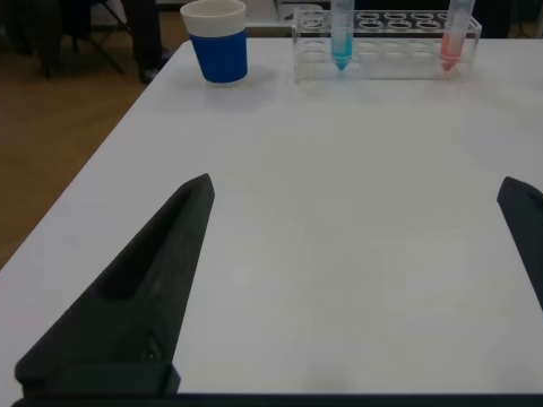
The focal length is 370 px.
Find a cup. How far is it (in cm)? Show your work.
Pixel: (214, 17)
Opposite edges: (192, 43), (246, 41)
Size in the image = √((246 − 192)² + (43 − 41)²) = 54 px
Real size ≈ 6.4 cm
Depth = focal length × real size ÷ size in the image = 370 × 6.4 ÷ 54 = 43.9 cm
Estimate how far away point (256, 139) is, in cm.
39.2
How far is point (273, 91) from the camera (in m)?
0.472
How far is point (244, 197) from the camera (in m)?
0.324
